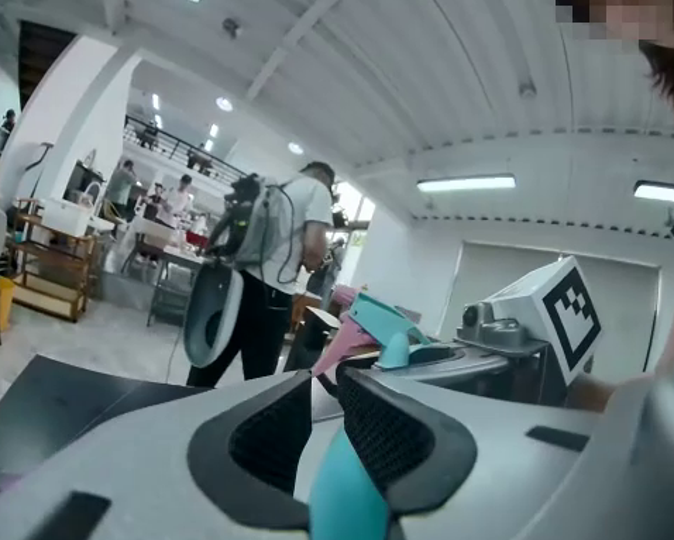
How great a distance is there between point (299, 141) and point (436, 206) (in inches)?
103.03

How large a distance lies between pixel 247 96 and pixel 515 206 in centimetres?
393.1

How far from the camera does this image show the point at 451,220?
3.897 metres

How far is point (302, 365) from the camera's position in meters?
0.322

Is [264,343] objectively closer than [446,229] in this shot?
Yes

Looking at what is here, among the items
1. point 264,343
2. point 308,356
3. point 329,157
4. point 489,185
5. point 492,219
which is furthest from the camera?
point 492,219

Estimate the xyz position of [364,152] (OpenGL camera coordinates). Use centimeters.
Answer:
(41.2, 168.2, -283.0)

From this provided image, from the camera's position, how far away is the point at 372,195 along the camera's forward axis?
3519 millimetres

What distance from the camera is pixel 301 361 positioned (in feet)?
1.071

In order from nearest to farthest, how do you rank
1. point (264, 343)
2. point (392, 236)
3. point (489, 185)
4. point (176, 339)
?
point (264, 343)
point (176, 339)
point (489, 185)
point (392, 236)

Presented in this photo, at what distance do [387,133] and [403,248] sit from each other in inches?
104.00

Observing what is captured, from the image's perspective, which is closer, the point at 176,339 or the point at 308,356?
the point at 308,356

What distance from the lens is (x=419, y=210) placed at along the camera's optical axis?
13.417 ft

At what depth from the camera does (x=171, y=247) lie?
5.786 feet

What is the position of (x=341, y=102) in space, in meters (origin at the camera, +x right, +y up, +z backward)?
(0.079, 1.847, -1.981)

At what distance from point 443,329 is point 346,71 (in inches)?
163.23

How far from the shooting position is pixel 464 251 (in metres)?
3.759

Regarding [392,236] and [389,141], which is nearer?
[389,141]

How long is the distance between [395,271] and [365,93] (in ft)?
11.254

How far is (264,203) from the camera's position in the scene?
83.1cm

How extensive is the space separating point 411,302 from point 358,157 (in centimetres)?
288.8

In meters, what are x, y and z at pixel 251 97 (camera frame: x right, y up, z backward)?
(-0.957, 1.993, -1.932)

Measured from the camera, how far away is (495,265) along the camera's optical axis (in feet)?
10.942
